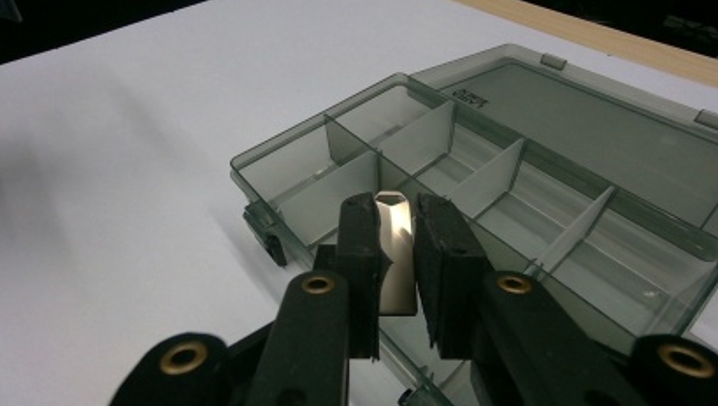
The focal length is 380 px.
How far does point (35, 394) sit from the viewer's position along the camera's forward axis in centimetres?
17.2

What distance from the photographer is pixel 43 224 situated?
0.242 m

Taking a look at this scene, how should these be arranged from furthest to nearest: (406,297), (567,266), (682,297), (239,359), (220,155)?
(220,155)
(567,266)
(682,297)
(406,297)
(239,359)

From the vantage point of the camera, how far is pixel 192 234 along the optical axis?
8.98 inches

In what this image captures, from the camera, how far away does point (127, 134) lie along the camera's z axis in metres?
0.299

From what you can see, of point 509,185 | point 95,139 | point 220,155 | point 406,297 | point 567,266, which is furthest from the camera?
point 95,139

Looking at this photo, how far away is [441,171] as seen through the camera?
0.248 metres

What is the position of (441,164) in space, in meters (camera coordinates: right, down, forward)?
(0.055, -0.026, 0.252)

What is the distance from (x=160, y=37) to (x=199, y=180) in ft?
0.807

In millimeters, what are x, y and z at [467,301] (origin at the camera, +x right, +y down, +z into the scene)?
(21, 19, 74)

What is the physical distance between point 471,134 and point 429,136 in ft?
0.087

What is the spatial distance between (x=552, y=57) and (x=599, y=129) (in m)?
0.086

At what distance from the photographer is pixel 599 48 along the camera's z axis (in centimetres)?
36.5

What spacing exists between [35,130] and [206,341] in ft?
1.167

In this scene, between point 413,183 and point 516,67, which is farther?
point 516,67

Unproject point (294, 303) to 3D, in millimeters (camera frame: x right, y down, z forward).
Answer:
(-11, 17, 64)

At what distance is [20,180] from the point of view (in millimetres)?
272

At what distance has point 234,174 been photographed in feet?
0.666

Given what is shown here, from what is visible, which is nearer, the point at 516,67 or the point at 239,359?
the point at 239,359

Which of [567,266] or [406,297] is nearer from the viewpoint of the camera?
[406,297]

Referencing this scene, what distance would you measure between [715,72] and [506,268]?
324 millimetres

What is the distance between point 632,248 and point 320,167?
0.181 metres

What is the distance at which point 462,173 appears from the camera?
0.246 m
